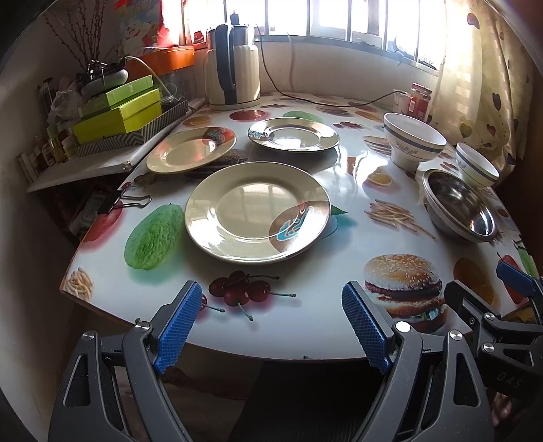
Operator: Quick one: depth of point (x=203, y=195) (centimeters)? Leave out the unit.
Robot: 22.3
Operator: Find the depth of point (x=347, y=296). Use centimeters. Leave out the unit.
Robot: 10.6
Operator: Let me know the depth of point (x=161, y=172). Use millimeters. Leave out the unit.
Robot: 250
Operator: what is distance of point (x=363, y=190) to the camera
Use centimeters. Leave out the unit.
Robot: 24.2
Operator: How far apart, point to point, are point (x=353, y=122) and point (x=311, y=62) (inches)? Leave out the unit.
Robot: 13.8
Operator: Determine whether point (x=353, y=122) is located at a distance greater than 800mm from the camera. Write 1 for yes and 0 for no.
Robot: 0
